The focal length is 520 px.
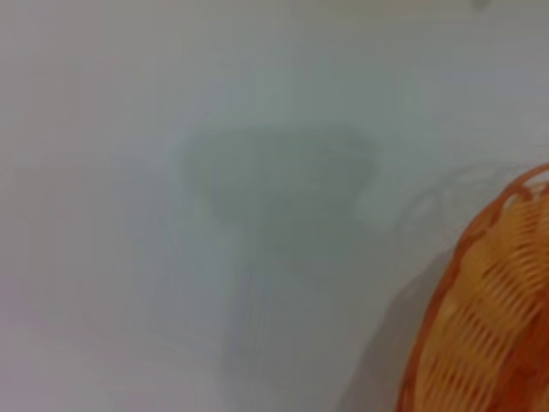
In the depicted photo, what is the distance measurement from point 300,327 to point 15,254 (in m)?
0.194

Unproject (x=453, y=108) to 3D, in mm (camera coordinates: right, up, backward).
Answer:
(115, 62, -328)

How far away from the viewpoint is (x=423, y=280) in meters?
0.296

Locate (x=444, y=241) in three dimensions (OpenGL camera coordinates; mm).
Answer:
(101, -19, -301)

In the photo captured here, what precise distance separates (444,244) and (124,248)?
0.196 metres

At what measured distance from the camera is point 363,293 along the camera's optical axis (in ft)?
0.982

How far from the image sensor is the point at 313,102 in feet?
1.137

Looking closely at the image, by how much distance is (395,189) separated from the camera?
31.7 cm

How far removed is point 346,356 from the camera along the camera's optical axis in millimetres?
290

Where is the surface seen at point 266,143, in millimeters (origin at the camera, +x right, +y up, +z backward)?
(-2, 43, -343)

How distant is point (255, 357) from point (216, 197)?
0.336ft

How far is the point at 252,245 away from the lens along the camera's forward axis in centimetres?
32.1

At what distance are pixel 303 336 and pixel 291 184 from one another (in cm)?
9.4

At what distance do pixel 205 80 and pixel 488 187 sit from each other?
0.651ft

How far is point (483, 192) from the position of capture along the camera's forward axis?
306 mm

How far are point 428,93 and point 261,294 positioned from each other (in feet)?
0.541

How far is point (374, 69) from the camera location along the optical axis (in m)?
0.346

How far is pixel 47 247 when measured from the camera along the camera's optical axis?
0.345m
